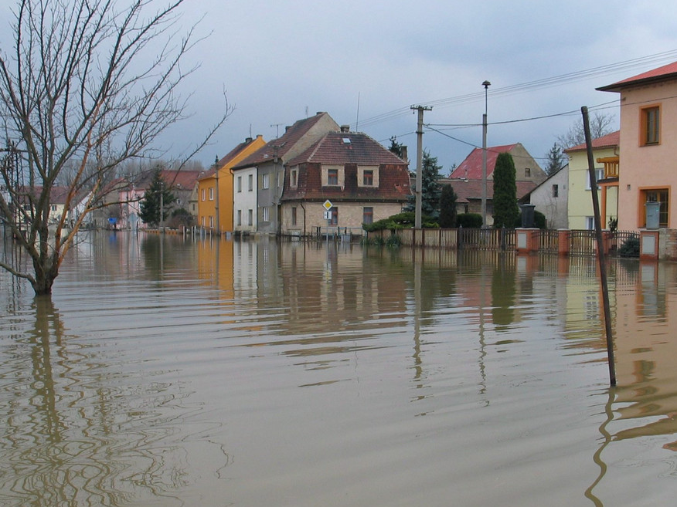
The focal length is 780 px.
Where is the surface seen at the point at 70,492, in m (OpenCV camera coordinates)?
(-1.46, 1.31, 4.38)

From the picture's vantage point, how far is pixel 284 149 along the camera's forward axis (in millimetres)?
57724

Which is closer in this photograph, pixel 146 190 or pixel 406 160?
pixel 146 190

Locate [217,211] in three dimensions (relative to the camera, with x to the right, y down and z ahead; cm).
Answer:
(-1064, -369, 6997)

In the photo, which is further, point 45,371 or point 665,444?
point 45,371

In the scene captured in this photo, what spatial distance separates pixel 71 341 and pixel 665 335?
6979 mm

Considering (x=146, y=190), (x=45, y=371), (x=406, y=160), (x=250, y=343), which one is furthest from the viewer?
(x=406, y=160)

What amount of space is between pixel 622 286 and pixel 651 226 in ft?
40.7

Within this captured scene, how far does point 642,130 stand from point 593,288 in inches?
617

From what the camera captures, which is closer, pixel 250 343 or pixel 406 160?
pixel 250 343

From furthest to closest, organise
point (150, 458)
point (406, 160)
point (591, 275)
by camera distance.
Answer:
1. point (406, 160)
2. point (591, 275)
3. point (150, 458)

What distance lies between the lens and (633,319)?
1072cm

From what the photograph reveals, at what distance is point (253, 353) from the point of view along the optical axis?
27.1ft

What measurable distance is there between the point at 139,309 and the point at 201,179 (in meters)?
68.5

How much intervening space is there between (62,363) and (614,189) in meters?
39.8

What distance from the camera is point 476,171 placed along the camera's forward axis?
65.9m

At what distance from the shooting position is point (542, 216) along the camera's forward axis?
49118mm

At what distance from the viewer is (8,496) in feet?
14.3

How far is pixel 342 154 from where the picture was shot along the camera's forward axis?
2093 inches

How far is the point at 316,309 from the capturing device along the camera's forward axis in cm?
1220

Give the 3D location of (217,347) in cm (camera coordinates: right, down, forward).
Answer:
(-132, 103, 865)

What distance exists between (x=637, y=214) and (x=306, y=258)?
1251 cm

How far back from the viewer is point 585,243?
27.7 m
